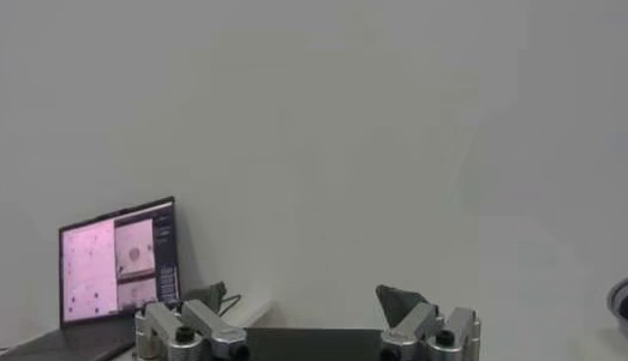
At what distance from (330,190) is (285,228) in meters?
0.123

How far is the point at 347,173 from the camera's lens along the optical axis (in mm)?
767

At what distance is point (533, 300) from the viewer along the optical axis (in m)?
0.668

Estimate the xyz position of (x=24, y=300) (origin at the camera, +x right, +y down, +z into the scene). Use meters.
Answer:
(-0.801, 0.331, 1.023)

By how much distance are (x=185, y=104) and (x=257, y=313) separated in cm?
48.3

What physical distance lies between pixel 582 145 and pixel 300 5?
56.2 cm

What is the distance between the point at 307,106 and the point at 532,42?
39.7cm

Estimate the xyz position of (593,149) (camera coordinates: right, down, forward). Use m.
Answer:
(0.440, -0.048, 0.648)

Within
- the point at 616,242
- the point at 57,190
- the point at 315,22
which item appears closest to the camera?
the point at 616,242

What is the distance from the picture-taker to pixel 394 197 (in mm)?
739

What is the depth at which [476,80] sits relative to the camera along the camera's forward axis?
27.60 inches

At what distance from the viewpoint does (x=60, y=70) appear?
989 millimetres

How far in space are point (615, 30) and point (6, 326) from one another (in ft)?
5.037

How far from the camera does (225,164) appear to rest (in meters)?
0.847

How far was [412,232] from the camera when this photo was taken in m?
0.728

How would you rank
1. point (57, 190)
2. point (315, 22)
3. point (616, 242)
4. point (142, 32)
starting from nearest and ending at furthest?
point (616, 242), point (315, 22), point (142, 32), point (57, 190)

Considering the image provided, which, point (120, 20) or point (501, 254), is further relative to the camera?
point (120, 20)

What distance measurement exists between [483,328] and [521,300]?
7.9 cm

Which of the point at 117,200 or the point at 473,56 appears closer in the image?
the point at 473,56

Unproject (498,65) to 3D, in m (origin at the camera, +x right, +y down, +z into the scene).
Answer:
(0.310, -0.193, 0.690)

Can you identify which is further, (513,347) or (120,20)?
(120,20)

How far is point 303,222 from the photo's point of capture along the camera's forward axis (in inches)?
31.11

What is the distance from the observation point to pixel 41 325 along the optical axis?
39.48 inches
